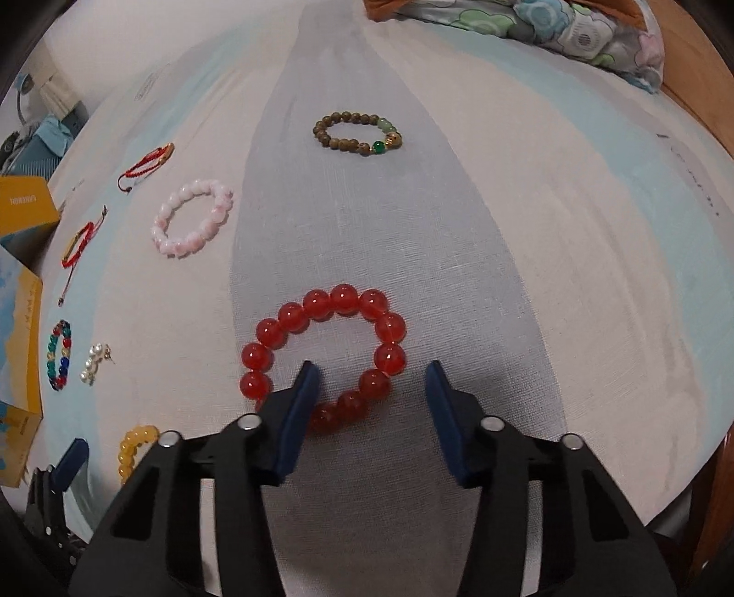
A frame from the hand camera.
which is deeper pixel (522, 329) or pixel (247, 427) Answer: Pixel (522, 329).
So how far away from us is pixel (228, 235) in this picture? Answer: 15.6 cm.
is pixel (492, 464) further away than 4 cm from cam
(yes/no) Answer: Yes.
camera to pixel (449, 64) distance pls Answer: 25.6 cm.
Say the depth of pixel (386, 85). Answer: 22.6 cm.
